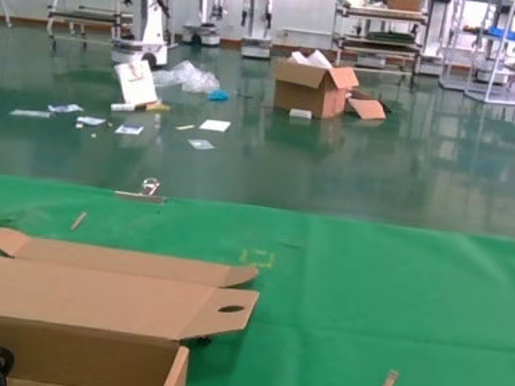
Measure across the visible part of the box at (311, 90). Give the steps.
Actual size ≈ 55.6 cm
Endpoints: (275, 86), (346, 94)
Size in the image = √((346 − 275)² + (94 − 86)²) = 71 px
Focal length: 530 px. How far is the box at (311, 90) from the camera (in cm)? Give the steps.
Distance = focal length × actual size ÷ size in the image = 530 × 55.6 ÷ 71 = 415.0 cm
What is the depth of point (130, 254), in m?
0.599
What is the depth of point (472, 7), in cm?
517.9
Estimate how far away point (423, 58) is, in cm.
549.5
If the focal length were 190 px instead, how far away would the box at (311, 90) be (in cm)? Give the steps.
Distance = focal length × actual size ÷ size in the image = 190 × 55.6 ÷ 71 = 148.8 cm
